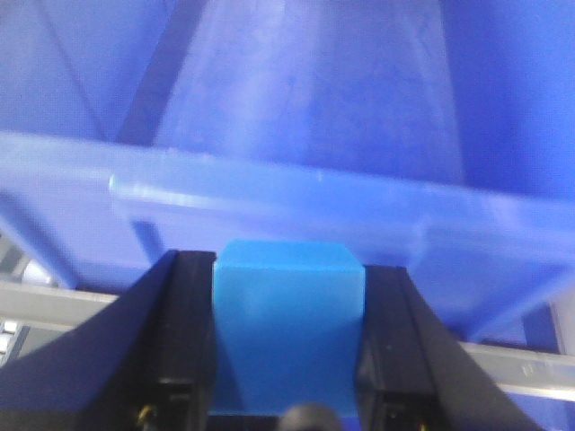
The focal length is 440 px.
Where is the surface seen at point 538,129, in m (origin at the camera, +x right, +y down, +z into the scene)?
(0.169, -0.043, 0.288)

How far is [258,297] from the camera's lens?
3.68 inches

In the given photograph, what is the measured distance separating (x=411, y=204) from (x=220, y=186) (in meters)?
0.075

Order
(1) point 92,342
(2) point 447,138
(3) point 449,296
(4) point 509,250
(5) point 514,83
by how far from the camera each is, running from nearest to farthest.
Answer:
(1) point 92,342
(4) point 509,250
(3) point 449,296
(5) point 514,83
(2) point 447,138

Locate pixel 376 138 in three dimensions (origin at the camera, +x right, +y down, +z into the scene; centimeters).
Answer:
(9.3, -5.4, 41.3)

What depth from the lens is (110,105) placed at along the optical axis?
38.2cm

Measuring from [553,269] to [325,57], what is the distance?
12.99 inches

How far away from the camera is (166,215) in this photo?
0.191 meters

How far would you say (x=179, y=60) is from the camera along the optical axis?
0.460 meters

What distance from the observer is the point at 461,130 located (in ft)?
1.357

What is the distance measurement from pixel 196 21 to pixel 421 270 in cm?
39.0

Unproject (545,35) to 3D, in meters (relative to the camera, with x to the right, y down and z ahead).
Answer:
(0.178, -0.107, 0.295)

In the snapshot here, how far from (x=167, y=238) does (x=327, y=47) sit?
1.110 feet

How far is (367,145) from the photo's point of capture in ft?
1.341

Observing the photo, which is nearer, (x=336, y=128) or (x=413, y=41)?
(x=336, y=128)

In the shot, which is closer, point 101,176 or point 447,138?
point 101,176

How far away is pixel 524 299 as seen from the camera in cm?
24.3

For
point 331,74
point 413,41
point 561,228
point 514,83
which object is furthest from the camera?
point 413,41

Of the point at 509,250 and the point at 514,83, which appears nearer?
the point at 509,250

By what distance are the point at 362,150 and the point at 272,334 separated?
0.327 metres

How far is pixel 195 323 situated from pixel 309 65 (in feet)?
1.359

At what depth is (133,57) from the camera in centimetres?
41.6

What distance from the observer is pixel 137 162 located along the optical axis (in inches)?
7.06
